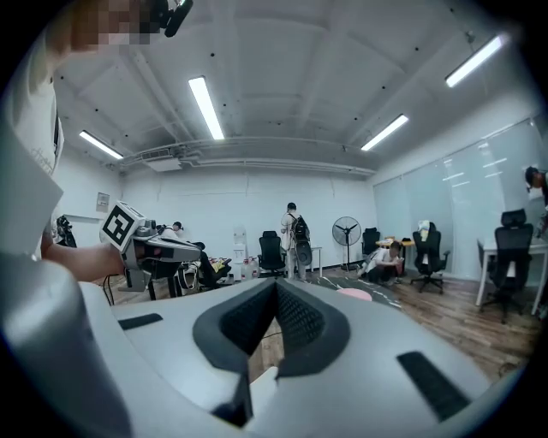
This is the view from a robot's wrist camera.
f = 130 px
[request] Measure the spot at (181, 191) to the spot at (334, 221), straight line.
1. 2.12 m
2. 4.19 m
3. 1.07 m
[reply] 2
[request] depth of the spot at (334, 221)
1. 3.33 m
2. 6.07 m
3. 11.06 m
[reply] 1
[request] Report the point-to-point distance between the spot at (263, 230) and the spot at (170, 160).
1. 1.92 m
2. 2.82 m
[reply] 2
